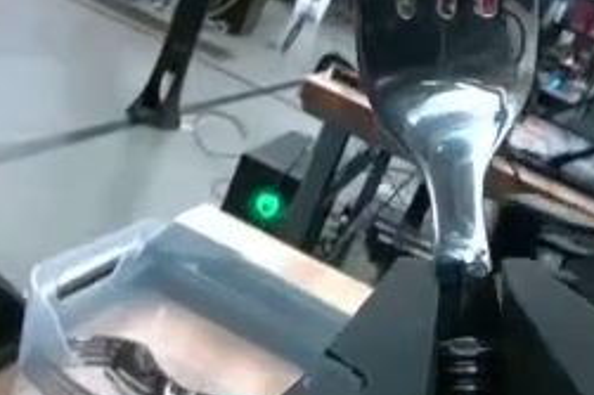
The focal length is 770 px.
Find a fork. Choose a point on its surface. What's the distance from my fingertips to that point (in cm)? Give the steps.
Where the fingertips would meet: pixel (473, 296), depth: about 11.0 cm
Fork: pixel (448, 60), depth: about 12.2 cm
Forward = object depth - fingertip depth = 12.2 - 11.0 = 1.2 cm
Right of the fingertips: about -0.3 cm
Down from the fingertips: about -3.5 cm
Straight-line distance = sqrt(forward^2 + right^2 + down^2) = sqrt(1.2^2 + (-0.3)^2 + (-3.5)^2) = 3.7 cm
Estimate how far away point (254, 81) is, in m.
4.922
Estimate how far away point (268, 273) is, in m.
0.622
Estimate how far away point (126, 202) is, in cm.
273.7
